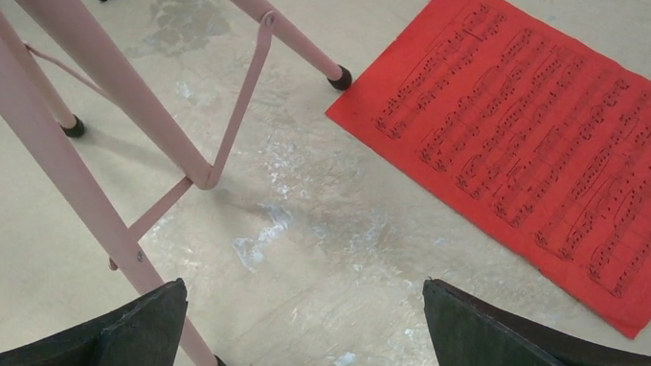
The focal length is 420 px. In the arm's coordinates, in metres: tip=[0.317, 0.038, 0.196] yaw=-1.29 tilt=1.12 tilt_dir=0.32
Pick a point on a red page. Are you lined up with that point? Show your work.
Red page: pixel (538, 135)
Where the gripper would land, going straight down: (327, 326)
Gap right in the picture: about 0.186 m
Gap up in the picture: about 0.151 m
Picture right, in the arm's axes = (cos(yaw), sin(yaw)) = (cos(-1.29), sin(-1.29)) = (0.277, -0.961)
Picture up, in the arm's axes = (-sin(yaw), cos(yaw)) = (0.961, 0.277)
Move = gap right * picture right + gap up * picture up = 0.186 * (0.277, -0.961) + 0.151 * (0.961, 0.277) = (0.197, -0.137) m
Goal = tip + move = (0.317, 0.038) + (0.197, -0.137) = (0.514, -0.099) m
Length of the move = sqrt(0.197^2 + (-0.137)^2) = 0.240 m
Lined up (within 0.02 m)? 0.240 >= 0.02, so no
